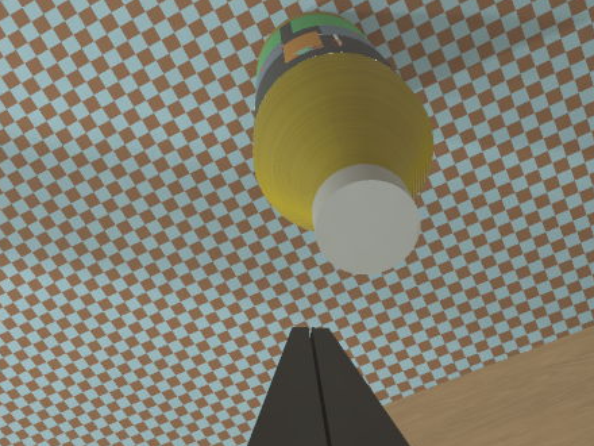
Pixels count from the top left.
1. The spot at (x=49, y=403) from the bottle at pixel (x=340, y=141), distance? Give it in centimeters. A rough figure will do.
Roughly 38 cm in a straight line.
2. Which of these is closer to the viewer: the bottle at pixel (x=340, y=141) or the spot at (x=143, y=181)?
The bottle at pixel (x=340, y=141), it seems.
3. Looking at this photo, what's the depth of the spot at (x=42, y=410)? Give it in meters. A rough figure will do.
0.48 m, roughly.
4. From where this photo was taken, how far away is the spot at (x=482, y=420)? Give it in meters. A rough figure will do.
Roughly 1.45 m.
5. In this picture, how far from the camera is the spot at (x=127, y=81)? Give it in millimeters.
Around 385 mm.
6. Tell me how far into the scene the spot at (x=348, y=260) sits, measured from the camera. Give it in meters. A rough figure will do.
0.19 m.
